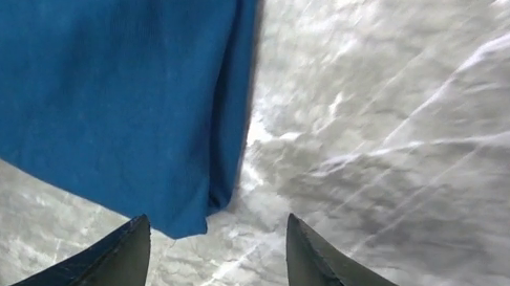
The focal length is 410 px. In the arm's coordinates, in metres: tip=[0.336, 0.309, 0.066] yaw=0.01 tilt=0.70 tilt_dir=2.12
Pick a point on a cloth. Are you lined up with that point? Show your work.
Cloth: pixel (83, 52)
Where the gripper would land if it went straight down: (262, 188)
Error right in the image ≈ -0.078 m
Error up in the image ≈ 0.061 m
Image right, in the arm's axes = (cos(yaw), sin(yaw)) = (cos(0.01), sin(0.01)) = (1.000, 0.010)
Image up, in the arm's axes = (-sin(yaw), cos(yaw)) = (-0.010, 1.000)
Move = error right × image right + error up × image up = -0.078 × (1.000, 0.010) + 0.061 × (-0.010, 1.000) = (-0.079, 0.060) m
Target = tip + move = (0.336, 0.309) + (-0.079, 0.060) = (0.257, 0.369) m
Distance to move = √((-0.079)² + 0.060²) = 0.099 m
Lined up (within 0.02 m)? 0.099 ≥ 0.02, so no
